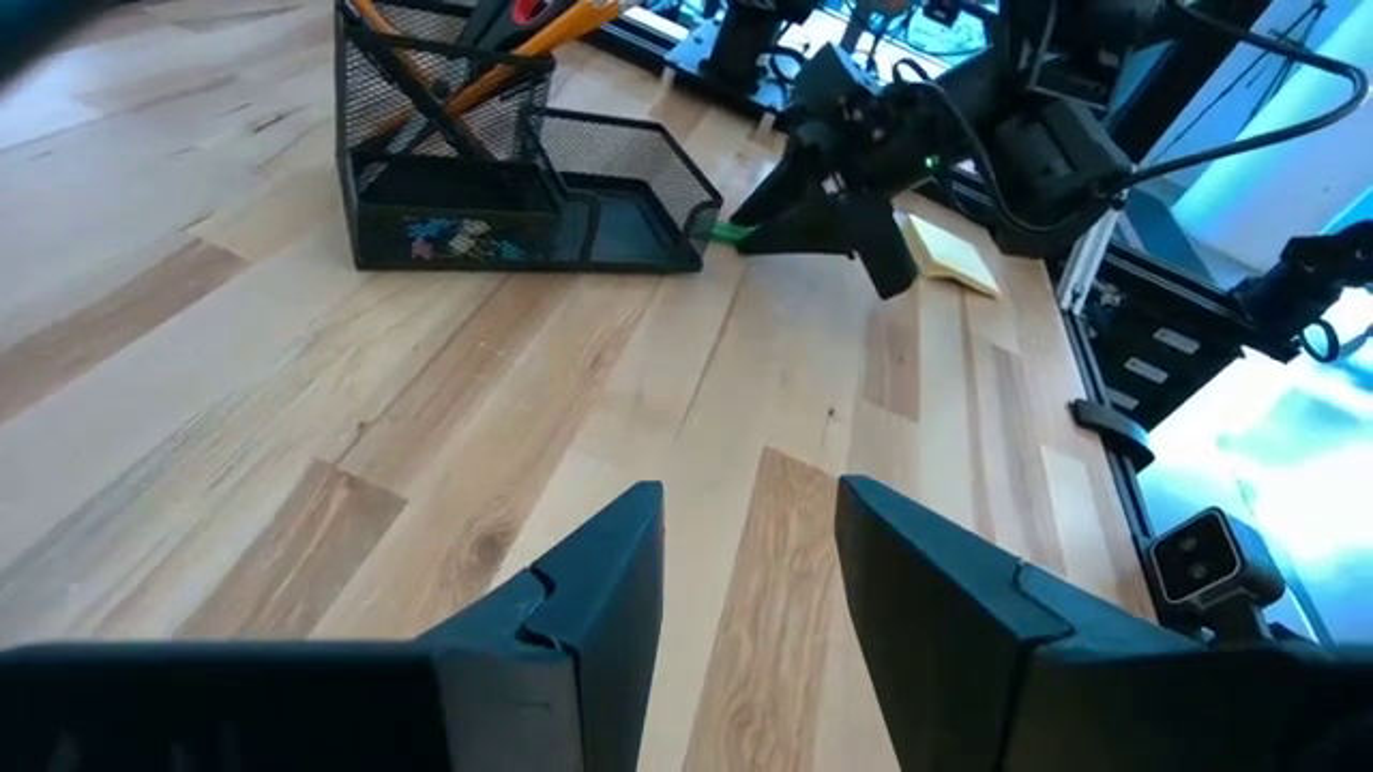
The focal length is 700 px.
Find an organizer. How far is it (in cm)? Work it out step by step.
Position in the image: (526, 185)
Edge pixels: (338, 134), (673, 137)
Apparent size = √((673 − 338)² + (137 − 134)²) = 335 px
True size ≈ 21.4 cm
Depth = focal length × true size ÷ apparent size = 700 × 21.4 ÷ 335 = 44.7 cm
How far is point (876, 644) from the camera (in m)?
0.089
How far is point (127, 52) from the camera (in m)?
0.417
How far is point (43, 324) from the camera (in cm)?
27.1
